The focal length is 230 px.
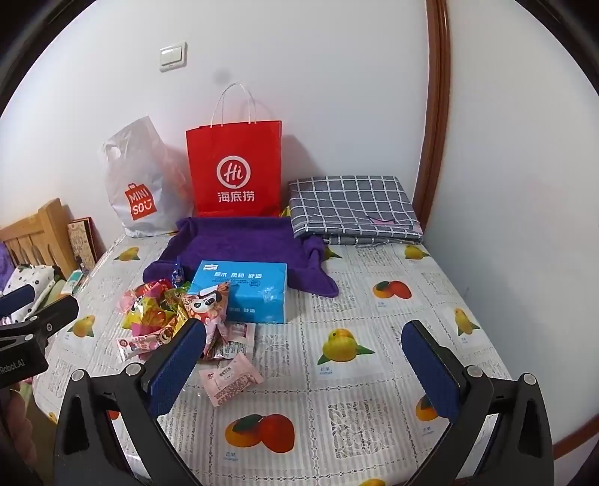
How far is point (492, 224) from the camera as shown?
1.415 ft

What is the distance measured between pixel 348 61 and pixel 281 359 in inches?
29.01

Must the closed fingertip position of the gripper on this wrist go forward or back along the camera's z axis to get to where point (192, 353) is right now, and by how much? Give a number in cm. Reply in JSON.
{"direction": "back", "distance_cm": 4.4}

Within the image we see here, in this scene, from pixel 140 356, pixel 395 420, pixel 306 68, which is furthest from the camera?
pixel 306 68

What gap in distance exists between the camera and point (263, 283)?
1.135 feet

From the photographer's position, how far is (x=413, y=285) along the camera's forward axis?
17.29 inches

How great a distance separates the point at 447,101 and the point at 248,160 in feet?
2.04

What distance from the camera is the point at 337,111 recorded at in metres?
0.56

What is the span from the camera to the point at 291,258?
492 mm

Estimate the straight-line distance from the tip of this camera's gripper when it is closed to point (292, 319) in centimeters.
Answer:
24.8

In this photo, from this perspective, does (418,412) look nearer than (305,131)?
Yes

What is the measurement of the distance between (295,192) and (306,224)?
147mm

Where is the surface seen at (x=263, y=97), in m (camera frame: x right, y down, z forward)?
(-0.113, -0.435, 0.524)

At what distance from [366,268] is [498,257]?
348mm

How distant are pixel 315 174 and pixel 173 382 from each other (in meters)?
0.67

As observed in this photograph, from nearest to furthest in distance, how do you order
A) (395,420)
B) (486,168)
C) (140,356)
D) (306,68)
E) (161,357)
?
1. (161,357)
2. (395,420)
3. (140,356)
4. (486,168)
5. (306,68)

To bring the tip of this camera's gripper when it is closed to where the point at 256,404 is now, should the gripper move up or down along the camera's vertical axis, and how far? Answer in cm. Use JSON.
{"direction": "down", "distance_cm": 15.2}

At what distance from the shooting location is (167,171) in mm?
481

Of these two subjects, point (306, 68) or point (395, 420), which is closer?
point (395, 420)

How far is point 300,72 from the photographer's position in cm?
48.9

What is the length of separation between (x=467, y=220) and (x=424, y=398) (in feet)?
1.65

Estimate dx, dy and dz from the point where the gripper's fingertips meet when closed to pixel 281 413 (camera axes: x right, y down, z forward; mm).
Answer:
(-29, 160, 106)

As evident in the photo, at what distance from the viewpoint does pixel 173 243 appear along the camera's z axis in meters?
0.47

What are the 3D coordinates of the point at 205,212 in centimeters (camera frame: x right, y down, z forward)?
(-26.5, -11.2, 57.1)

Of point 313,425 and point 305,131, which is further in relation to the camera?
point 305,131

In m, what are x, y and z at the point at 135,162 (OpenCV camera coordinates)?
(-0.400, -0.220, 0.407)

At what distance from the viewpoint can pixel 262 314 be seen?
0.34 meters
